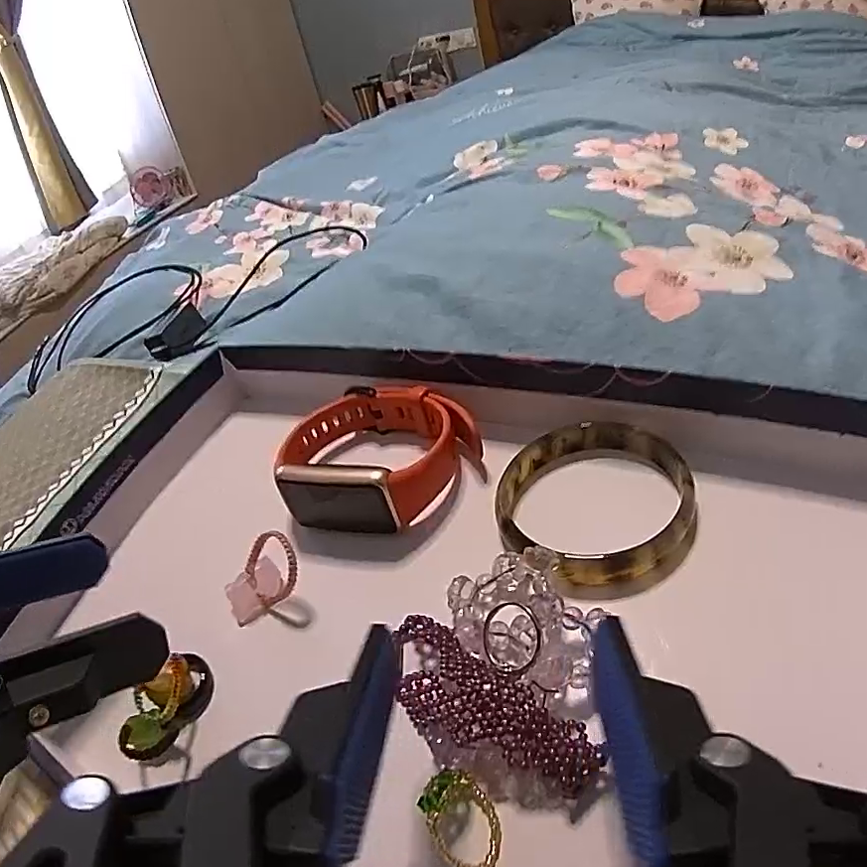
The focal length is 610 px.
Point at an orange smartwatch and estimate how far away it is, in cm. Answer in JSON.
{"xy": [347, 499], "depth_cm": 19.1}
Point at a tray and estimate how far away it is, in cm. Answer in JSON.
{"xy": [815, 616], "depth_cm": 14.9}
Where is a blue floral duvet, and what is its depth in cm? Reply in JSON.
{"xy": [783, 199], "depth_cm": 54.1}
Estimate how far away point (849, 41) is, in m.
1.062
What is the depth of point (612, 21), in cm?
139.9
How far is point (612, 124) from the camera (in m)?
0.660
